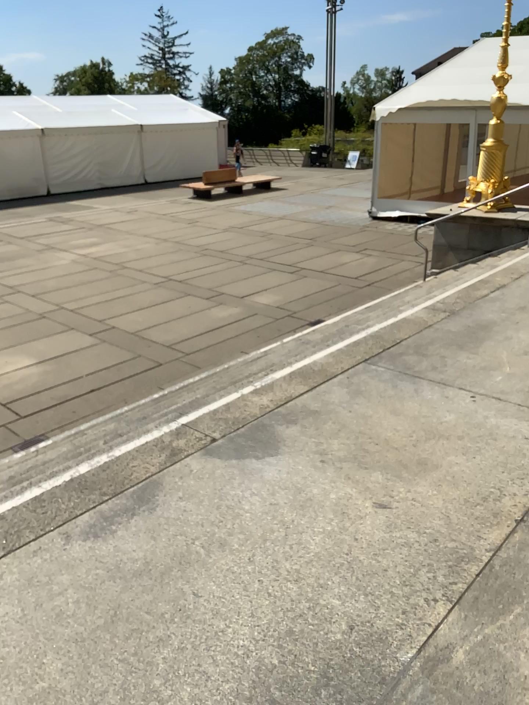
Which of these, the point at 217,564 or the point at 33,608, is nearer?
the point at 33,608

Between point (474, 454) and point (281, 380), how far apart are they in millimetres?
1239

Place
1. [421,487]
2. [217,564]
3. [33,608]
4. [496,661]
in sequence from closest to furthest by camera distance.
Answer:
[496,661], [33,608], [217,564], [421,487]

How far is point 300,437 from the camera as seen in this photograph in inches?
118

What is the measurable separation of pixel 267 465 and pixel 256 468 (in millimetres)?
55

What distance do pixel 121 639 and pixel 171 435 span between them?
1.28 metres

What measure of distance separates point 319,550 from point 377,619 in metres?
0.36

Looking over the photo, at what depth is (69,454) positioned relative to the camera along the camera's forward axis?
287 cm

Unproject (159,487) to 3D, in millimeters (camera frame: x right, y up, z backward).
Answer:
(-457, -631, -2613)

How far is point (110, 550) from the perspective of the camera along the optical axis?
2234 millimetres

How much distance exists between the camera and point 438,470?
8.75 ft

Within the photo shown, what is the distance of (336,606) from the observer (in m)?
1.95

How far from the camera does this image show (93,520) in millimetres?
2412

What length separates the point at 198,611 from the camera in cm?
194

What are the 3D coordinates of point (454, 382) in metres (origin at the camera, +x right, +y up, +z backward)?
(1.15, -0.23, -3.56)

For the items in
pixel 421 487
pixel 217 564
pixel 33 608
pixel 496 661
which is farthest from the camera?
pixel 421 487

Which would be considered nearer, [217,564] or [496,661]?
[496,661]

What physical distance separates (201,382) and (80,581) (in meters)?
1.66

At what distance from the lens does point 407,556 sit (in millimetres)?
2158

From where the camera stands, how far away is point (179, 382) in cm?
363

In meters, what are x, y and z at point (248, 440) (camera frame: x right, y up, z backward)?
(-0.08, -0.48, -2.98)

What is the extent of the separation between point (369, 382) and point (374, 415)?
43cm
